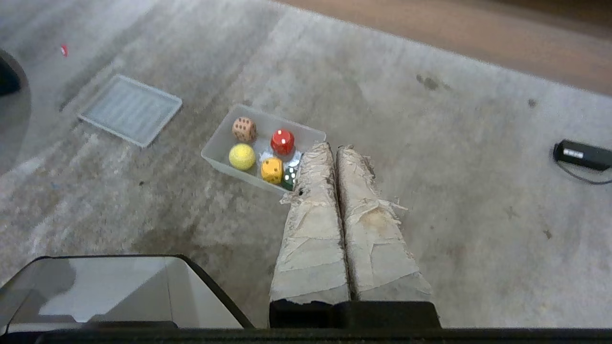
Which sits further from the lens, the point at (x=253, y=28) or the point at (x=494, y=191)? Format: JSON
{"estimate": "point at (x=253, y=28)"}
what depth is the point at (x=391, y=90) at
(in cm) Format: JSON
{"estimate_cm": 90.2}
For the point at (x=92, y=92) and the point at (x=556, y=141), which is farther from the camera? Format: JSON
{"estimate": "point at (x=92, y=92)"}
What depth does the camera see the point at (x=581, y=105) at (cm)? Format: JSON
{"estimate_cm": 84.5}
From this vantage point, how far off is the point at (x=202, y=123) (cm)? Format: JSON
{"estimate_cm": 88.2}
